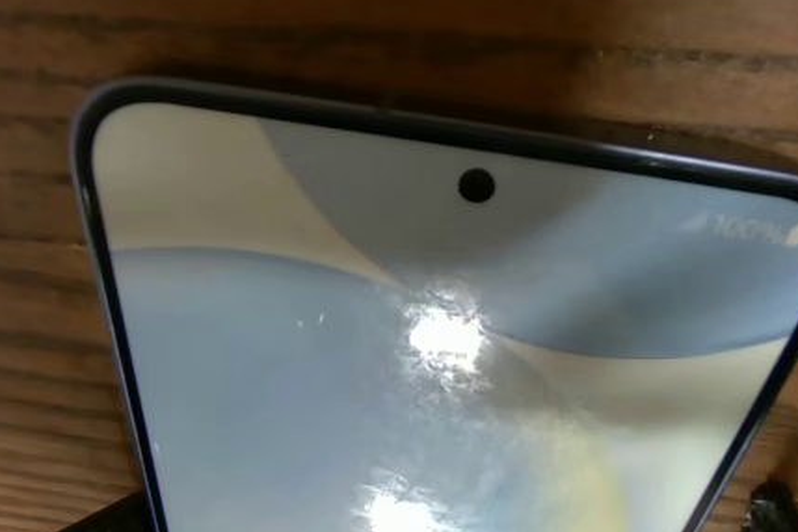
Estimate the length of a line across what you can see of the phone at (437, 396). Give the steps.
Real size ≈ 8.4 cm
Endpoints: (115, 352), (749, 440)
Size in the image = √((749 − 115)² + (440 − 352)²) = 640 px
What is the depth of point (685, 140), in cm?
6.2
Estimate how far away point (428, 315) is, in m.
0.071
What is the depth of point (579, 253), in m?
0.067
